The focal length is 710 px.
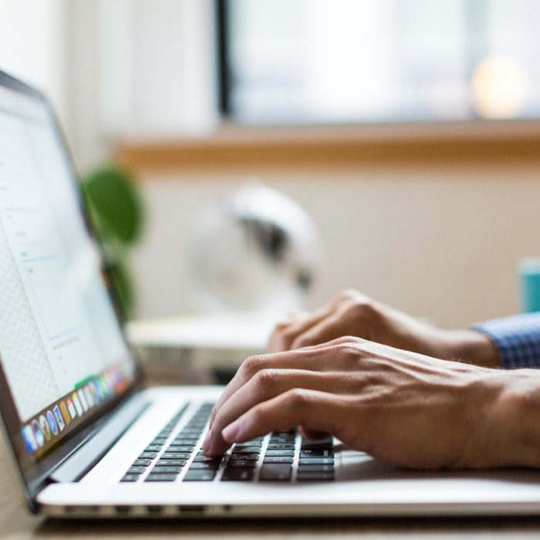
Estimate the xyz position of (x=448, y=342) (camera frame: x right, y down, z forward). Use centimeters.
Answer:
(17, 7, 68)

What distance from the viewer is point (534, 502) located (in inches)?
13.5

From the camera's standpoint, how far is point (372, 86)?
5.75ft

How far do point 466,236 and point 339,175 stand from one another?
0.30m

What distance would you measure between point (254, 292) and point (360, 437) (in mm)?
729

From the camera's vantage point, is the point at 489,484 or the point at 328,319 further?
the point at 328,319

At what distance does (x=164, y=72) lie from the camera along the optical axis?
166cm

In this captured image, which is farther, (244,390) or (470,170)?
(470,170)

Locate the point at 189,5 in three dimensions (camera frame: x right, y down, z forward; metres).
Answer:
(-0.19, -0.61, 1.66)

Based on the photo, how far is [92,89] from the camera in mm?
1634

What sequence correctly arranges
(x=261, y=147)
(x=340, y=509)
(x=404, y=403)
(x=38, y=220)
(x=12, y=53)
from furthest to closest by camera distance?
(x=261, y=147) > (x=12, y=53) > (x=38, y=220) > (x=404, y=403) > (x=340, y=509)

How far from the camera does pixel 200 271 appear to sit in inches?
46.0

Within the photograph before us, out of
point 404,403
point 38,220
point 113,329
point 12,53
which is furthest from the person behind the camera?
point 12,53

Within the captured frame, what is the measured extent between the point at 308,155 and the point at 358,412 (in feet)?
4.00

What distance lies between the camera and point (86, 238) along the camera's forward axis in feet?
2.35

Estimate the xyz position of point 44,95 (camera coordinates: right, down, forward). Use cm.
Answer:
(-22, -17, 70)

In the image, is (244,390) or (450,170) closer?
(244,390)

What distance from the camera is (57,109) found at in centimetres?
155

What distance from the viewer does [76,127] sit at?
64.6 inches

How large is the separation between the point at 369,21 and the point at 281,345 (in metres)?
1.34

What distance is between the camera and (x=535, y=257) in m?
1.50

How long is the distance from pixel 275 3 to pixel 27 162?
1.37 m

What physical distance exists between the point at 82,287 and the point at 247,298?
0.50 m
